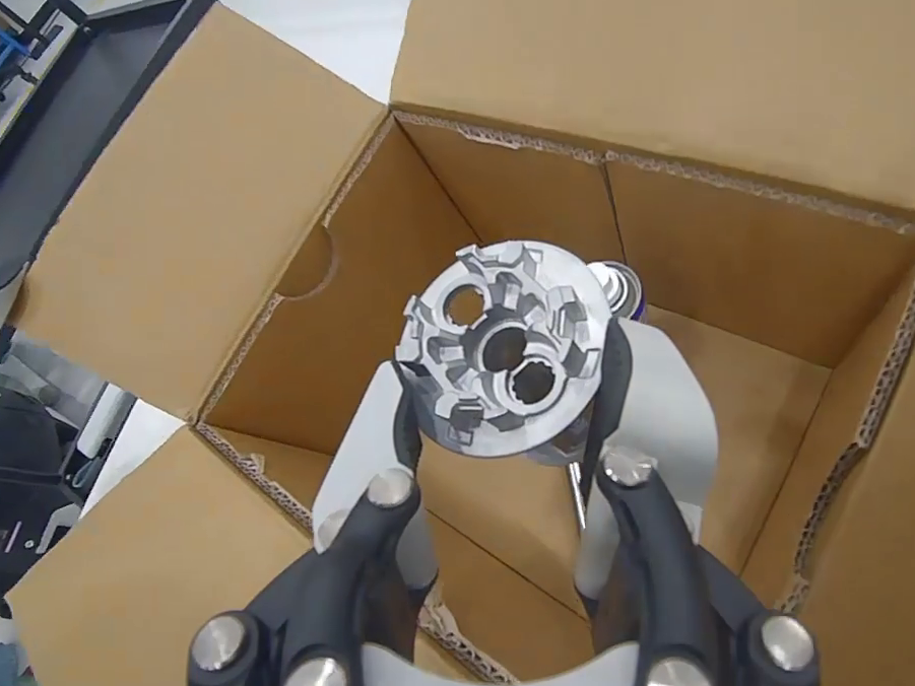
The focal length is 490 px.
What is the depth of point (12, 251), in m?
0.540
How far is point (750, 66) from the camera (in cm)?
20.8
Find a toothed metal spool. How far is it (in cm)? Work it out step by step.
Position in the image: (503, 383)
Edges: (483, 457), (518, 240)
Span in the image = √((518 − 483)² + (457 − 240)²) = 220 px
Actual span ≈ 5.5 cm
Distance = focal length × actual span ÷ span in the image = 490 × 5.5 ÷ 220 = 12.2 cm
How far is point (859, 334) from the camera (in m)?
0.267
